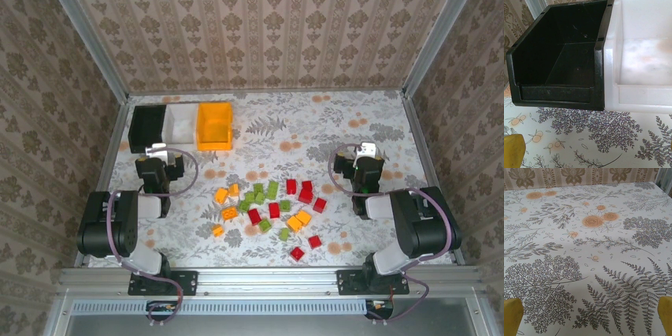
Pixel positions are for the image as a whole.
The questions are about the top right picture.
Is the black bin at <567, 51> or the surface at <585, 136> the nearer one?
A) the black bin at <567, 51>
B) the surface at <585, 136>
B)
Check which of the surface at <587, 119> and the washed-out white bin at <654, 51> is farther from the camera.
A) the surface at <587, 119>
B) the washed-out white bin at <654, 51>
B)
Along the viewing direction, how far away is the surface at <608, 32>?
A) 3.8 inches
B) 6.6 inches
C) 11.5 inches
B)
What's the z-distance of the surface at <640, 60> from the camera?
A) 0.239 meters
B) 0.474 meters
A)
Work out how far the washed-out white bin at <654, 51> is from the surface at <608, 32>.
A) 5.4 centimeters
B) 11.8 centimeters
B)
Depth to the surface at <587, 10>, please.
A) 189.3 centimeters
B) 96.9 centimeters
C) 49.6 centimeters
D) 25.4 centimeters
D)
